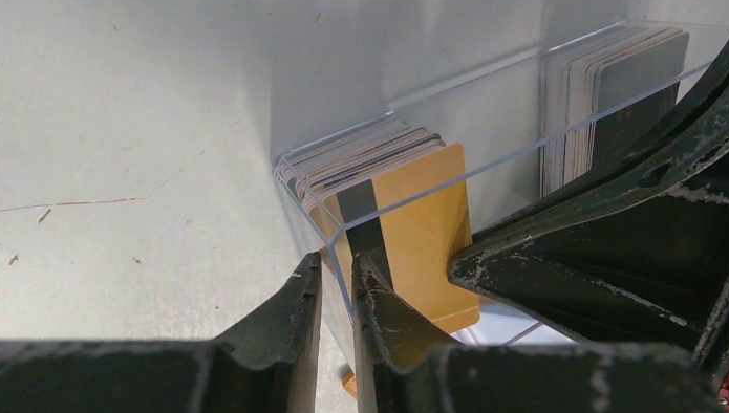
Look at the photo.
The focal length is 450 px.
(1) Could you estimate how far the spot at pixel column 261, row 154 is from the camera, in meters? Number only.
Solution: 0.17
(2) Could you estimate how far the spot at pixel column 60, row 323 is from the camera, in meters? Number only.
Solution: 0.16
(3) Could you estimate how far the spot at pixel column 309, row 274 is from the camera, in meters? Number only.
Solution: 0.12
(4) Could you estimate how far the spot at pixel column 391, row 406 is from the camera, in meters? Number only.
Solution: 0.05
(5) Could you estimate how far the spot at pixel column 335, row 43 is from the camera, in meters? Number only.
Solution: 0.16
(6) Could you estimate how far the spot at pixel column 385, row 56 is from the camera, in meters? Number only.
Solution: 0.18
